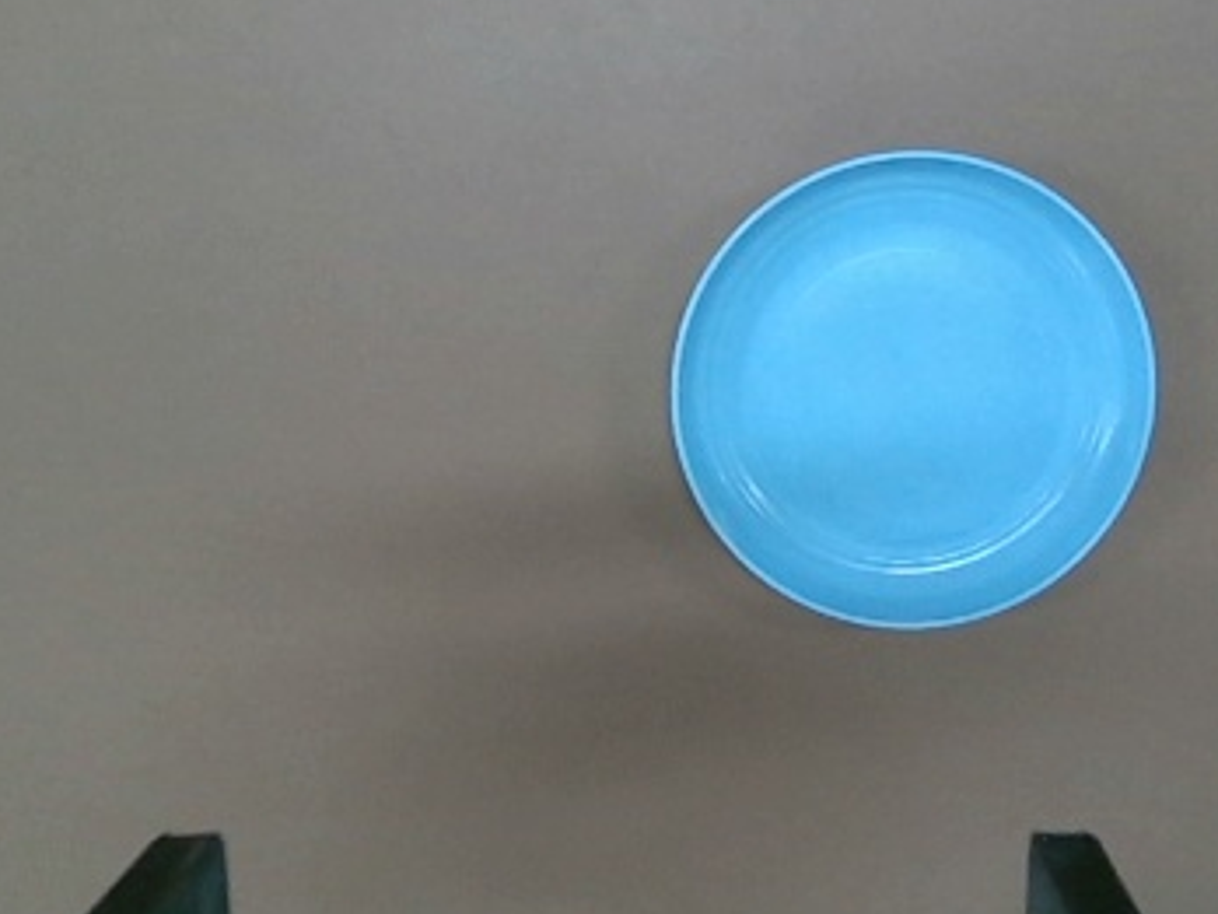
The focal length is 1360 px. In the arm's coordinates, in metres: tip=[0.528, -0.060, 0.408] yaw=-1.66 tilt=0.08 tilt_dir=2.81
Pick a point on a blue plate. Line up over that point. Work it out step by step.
Blue plate: pixel (911, 390)
Going straight down, the gripper lands at: (711, 345)
Error right in the image ≈ 0.082 m
Error up in the image ≈ -0.023 m
Image right, in the arm's axes = (cos(yaw), sin(yaw)) = (cos(-1.66), sin(-1.66)) = (-0.089, -0.996)
Image up, in the arm's axes = (-sin(yaw), cos(yaw)) = (0.996, -0.089)
Move = error right * image right + error up * image up = 0.082 * (-0.089, -0.996) + (-0.023) * (0.996, -0.089) = (-0.030, -0.080) m
Goal = tip + move = (0.528, -0.060) + (-0.030, -0.080) = (0.498, -0.140) m
Distance to move = sqrt((-0.030)^2 + (-0.080)^2) = 0.085 m
Lined up before the move (within 0.02 m)? 0.085 >= 0.02, so no
